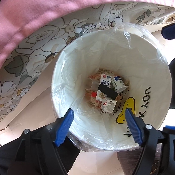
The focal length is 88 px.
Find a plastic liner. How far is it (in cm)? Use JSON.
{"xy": [122, 32], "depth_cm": 14.0}
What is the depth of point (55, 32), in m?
0.087
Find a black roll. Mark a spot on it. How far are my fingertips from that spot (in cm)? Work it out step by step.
Where the fingertips would meet: pixel (100, 110), depth ~ 13.1 cm
Black roll: pixel (107, 91), depth ~ 36.4 cm
Forward = object depth - fingertip depth = 36.4 - 13.1 = 23.3 cm
Right of the fingertips ~ 3.2 cm
Down from the fingertips ~ -1.9 cm
Total distance = sqrt(forward**2 + right**2 + down**2) = sqrt(23.3**2 + 3.2**2 + (-1.9)**2) = 23.6 cm
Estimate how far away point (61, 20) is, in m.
0.071
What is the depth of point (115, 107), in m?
0.361
